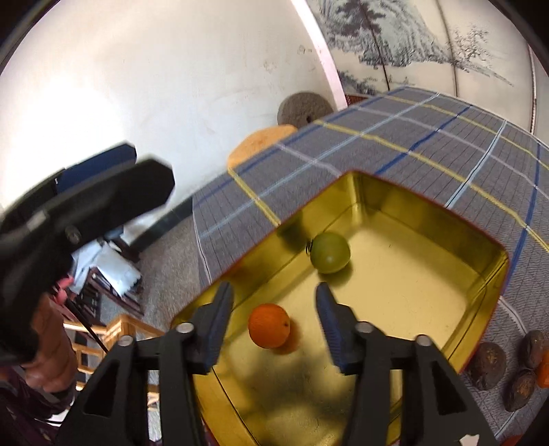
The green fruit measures 36 mm across.
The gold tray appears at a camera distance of 151 mm.
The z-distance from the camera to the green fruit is 178 mm.
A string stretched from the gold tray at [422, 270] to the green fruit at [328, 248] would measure 90 mm.
